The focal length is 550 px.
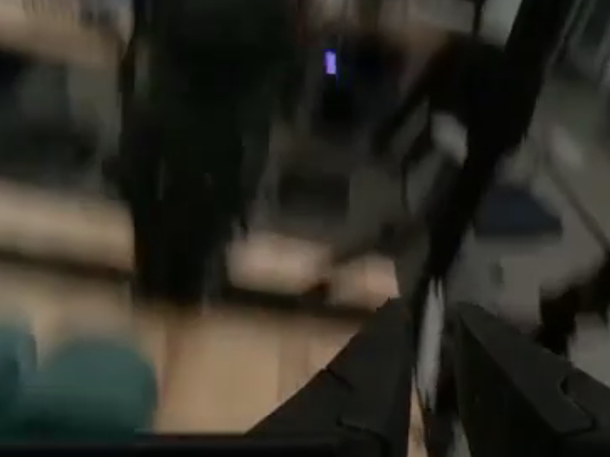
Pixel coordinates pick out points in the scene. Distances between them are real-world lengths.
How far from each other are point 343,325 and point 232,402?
23.7 centimetres

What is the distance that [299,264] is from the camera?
0.97 meters

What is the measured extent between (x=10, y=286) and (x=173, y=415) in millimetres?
313

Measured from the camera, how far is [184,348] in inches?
29.81

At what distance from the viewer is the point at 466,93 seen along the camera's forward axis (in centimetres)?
228.4

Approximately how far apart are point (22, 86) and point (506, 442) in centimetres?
278.3

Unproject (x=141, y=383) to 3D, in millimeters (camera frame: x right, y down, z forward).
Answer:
(-130, 126, 458)

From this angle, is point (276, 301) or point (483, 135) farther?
point (276, 301)

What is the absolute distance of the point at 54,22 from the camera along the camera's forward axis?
1993 millimetres

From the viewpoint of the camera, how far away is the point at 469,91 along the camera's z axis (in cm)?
226.7

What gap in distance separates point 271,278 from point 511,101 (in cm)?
48.2

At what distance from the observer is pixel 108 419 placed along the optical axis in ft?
1.35

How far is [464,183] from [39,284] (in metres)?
0.60

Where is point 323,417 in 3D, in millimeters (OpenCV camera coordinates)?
(2, 22, 62)

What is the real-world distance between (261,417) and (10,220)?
531 mm

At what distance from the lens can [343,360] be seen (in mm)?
78

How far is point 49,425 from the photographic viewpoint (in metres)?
0.41

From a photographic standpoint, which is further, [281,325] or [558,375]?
[281,325]

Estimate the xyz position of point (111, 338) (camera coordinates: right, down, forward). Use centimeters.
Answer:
(-17.6, 10.2, 52.8)

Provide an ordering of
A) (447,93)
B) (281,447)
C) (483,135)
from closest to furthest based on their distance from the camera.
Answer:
1. (281,447)
2. (483,135)
3. (447,93)

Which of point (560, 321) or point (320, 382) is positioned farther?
point (560, 321)

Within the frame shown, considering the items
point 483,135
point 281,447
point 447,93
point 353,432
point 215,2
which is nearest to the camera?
point 281,447

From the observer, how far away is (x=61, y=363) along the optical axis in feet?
1.51
